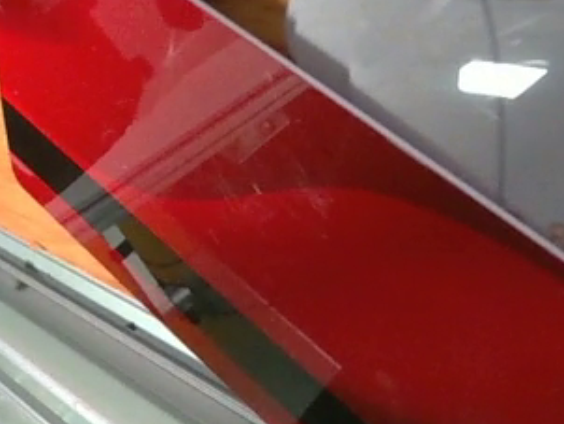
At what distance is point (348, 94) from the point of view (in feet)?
0.207

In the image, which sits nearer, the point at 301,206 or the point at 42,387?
the point at 301,206

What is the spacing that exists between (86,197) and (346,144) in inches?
2.03

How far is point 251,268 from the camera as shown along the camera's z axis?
0.271 feet

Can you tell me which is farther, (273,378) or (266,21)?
(273,378)

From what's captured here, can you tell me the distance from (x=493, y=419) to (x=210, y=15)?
1.77 inches

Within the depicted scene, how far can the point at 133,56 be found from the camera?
0.080 m

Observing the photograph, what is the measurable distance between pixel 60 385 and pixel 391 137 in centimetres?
11.5

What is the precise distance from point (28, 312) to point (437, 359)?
0.130 m

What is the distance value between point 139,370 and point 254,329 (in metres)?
0.071

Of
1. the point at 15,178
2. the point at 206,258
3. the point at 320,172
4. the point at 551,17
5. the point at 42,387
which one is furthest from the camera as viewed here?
the point at 42,387

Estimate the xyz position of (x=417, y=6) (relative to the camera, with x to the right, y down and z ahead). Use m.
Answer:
(0.010, -0.015, 0.055)

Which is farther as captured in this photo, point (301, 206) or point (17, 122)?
point (17, 122)

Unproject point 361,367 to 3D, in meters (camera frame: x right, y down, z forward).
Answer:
(0.008, 0.016, 0.077)

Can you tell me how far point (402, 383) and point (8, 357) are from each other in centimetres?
12.4

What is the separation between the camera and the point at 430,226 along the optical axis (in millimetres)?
62

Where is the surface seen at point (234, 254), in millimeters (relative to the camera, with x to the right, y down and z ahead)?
(-6, 5, 84)

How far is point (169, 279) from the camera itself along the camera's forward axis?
0.097 meters

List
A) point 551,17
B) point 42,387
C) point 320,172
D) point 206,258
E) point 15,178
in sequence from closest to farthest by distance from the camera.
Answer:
1. point 551,17
2. point 320,172
3. point 206,258
4. point 15,178
5. point 42,387

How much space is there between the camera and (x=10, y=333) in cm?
16.9

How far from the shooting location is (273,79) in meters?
0.067

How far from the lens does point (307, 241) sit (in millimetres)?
74

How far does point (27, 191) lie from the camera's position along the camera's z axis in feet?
0.386
